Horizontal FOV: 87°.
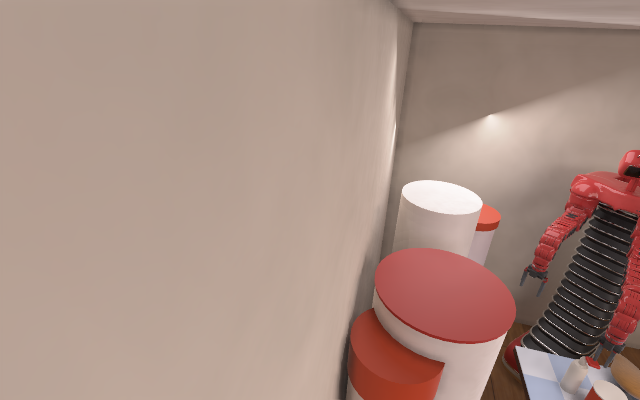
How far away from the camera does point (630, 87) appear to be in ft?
6.83

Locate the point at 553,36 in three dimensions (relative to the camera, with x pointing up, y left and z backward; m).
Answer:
(1.012, -1.445, -2.079)

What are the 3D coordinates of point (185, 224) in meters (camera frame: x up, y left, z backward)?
(-0.012, 0.067, -0.167)

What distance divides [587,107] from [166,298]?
2.79m

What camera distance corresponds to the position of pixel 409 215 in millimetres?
1524

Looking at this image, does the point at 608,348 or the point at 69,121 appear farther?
the point at 608,348

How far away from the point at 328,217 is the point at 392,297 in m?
0.68

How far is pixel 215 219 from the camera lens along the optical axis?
0.636ft

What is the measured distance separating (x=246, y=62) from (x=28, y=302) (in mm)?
157

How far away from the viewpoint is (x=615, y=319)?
1.44 metres

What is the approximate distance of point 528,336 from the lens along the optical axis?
2.51 metres

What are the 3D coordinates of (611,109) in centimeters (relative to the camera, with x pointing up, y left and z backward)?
(58.1, -187.1, -215.5)

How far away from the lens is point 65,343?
113 mm

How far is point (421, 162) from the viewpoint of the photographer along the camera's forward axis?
8.659 feet

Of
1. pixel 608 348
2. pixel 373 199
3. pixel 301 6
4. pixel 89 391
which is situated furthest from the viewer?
pixel 608 348

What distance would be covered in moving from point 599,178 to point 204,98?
2.48m

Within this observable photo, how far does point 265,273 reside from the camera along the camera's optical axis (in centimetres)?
28.6

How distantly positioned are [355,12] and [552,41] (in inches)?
88.99

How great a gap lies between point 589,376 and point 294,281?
213.6 cm

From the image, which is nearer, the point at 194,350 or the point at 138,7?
the point at 138,7

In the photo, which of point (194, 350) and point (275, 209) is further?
point (275, 209)

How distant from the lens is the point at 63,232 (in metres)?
0.11

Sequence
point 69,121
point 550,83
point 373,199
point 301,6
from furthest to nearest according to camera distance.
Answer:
point 550,83 → point 373,199 → point 301,6 → point 69,121
